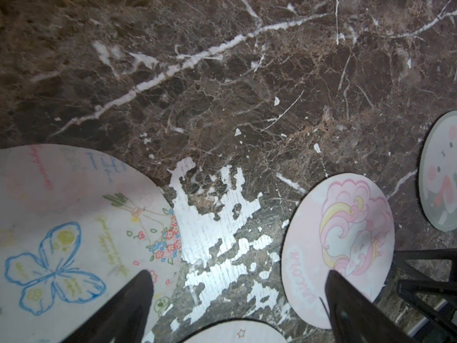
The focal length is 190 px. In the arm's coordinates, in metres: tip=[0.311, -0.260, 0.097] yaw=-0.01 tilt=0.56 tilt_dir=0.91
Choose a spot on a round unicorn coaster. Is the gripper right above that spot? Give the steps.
Round unicorn coaster: pixel (340, 236)
Spot straight below the gripper: (205, 226)
Error right in the image: about 0.162 m
Error up in the image: about -0.028 m
Image right, in the arm's axes = (cos(yaw), sin(yaw)) = (cos(-0.01), sin(-0.01)) = (1.000, -0.010)
Image up, in the arm's axes = (-sin(yaw), cos(yaw)) = (0.010, 1.000)
Move = error right * image right + error up * image up = 0.162 * (1.000, -0.010) + (-0.028) * (0.010, 1.000) = (0.162, -0.030) m
Target = tip + move = (0.311, -0.260) + (0.162, -0.030) = (0.473, -0.290) m
Distance to move = sqrt(0.162^2 + (-0.030)^2) = 0.165 m
Lined up (within 0.02 m)? 0.165 >= 0.02, so no
